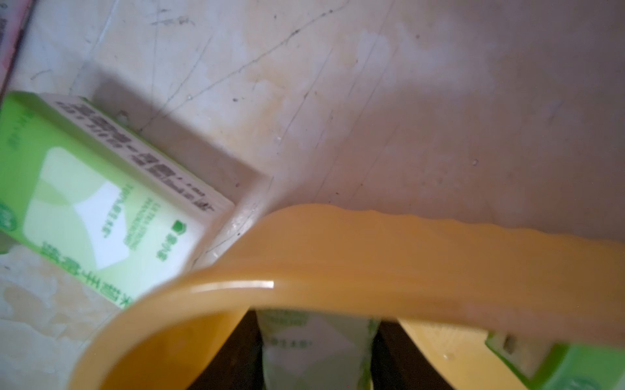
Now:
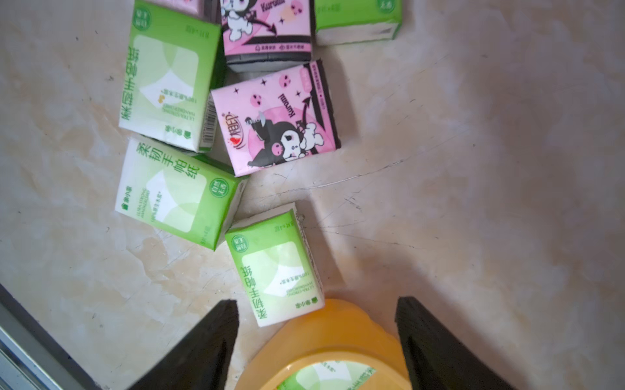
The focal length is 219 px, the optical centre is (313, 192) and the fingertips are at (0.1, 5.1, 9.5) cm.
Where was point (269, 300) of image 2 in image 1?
[117, 274]
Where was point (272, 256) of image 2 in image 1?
[53, 198]
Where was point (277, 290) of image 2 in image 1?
[111, 250]
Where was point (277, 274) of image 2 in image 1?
[86, 224]
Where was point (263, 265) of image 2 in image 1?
[57, 223]
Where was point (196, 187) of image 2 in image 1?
out of view
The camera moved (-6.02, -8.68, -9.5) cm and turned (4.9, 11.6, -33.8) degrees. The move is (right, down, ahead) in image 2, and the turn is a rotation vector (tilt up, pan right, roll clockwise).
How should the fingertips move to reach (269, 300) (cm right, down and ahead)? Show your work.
Match in image 1: (117, 274)
Lens distortion: small
Without the rotation = (117, 274) rotated by (-4.9, -11.6, 33.8) degrees = (-9, 144)
Shift in x = -9 − 269 = -278 px
Pixels from centre = -9 − 313 = -322 px
Depth = (focal length × move right − pixels from centre × move ahead) ÷ shift = (219 × (-6.02) − (-322) × (-9.5)) ÷ (-278) = (-1318.38 − 3059) ÷ (-278) = -4377.38 ÷ (-278) = 15.7 cm
Right of the camera ≈ -3.1 cm
Down from the camera ≈ 7.2 cm
Offset = (right, down, depth) − fingertips = (-3.1, 7.2, 15.7) − (0.1, 5.1, 9.5) = (-3.2, 2.1, 6.2) cm
Would the fingertips close on that exact spot? no
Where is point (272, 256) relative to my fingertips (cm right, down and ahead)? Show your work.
Match in image 1: (53, 198)
Lens distortion: small
Without the rotation = (53, 198) rotated by (-4.9, -11.6, 33.8) degrees = (-23, 17)
Shift in x = -23 − 272 = -295 px
Pixels from centre = -23 − 313 = -336 px
Depth = (focal length × move right − pixels from centre × move ahead) ÷ shift = (219 × (-6.02) − (-336) × (-9.5)) ÷ (-295) = (-1318.38 − 3192) ÷ (-295) = -4510.38 ÷ (-295) = 15.3 cm
Right of the camera ≈ -2.8 cm
Down from the camera ≈ 4.1 cm
Offset = (right, down, depth) − fingertips = (-2.8, 4.1, 15.3) − (0.1, 5.1, 9.5) = (-2.9, -1.0, 5.8) cm
Would the fingertips close on that exact spot? no
